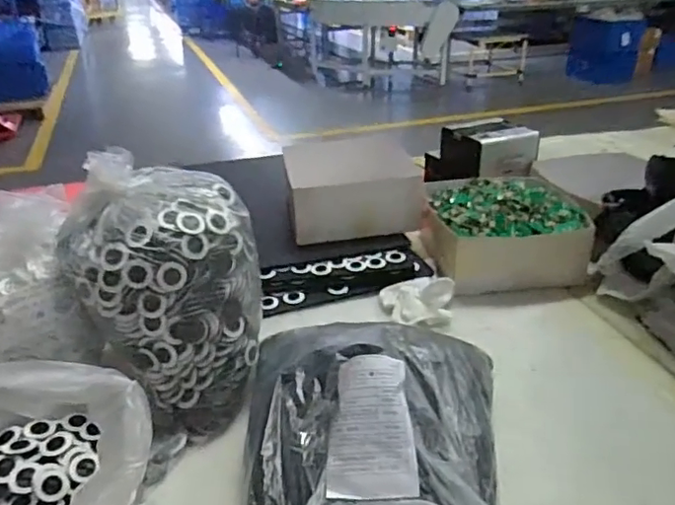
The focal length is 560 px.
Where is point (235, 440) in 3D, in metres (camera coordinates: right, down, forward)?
(-0.102, 0.188, 0.564)

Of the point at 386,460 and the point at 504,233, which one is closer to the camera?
the point at 386,460

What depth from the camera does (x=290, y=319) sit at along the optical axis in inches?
29.88

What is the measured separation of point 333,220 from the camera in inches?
32.34

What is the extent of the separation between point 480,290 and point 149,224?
0.47 meters

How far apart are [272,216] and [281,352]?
0.51 metres

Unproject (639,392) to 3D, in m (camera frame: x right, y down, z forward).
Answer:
(0.338, 0.156, 0.628)

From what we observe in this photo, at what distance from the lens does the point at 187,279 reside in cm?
53.3

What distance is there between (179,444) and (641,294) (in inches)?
22.97

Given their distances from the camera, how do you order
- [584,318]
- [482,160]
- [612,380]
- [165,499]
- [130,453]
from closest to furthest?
1. [130,453]
2. [165,499]
3. [612,380]
4. [584,318]
5. [482,160]

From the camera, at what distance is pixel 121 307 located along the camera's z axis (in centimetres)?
52.4

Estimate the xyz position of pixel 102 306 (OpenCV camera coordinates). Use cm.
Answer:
(-22.1, 5.1, 52.9)

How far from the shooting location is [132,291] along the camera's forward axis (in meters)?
0.52

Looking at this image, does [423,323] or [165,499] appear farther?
[423,323]

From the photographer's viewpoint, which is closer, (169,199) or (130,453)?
(130,453)

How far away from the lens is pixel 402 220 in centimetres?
84.6

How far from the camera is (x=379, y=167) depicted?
39.76 inches

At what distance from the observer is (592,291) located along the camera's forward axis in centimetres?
77.9

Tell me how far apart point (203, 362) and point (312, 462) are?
0.528ft

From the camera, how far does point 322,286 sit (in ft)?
2.59

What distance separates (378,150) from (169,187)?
542 mm

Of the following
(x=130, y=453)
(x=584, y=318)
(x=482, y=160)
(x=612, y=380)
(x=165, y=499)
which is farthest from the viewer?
(x=482, y=160)

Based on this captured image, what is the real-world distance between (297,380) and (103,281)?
20.1cm
